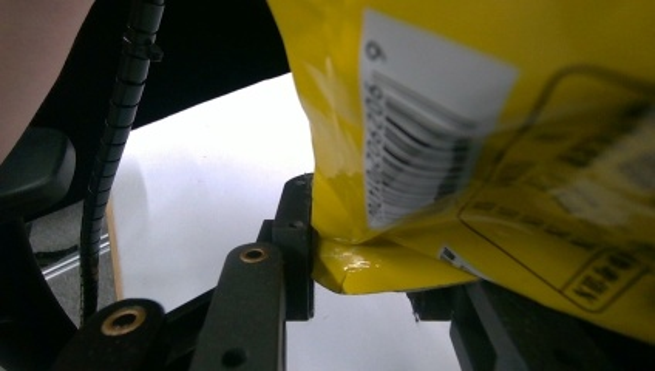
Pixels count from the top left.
The surface at (300, 258) is how far from the camera? Give it in millimeters. Leave out the unit.
80
What's the 3D distance the surface at (475, 271) to the surface at (128, 275)? Give it in millimeters. Leave out the unit.
236
Check which of the surface at (385, 254) and the surface at (218, 203) is farther from the camera.
surface at (218, 203)
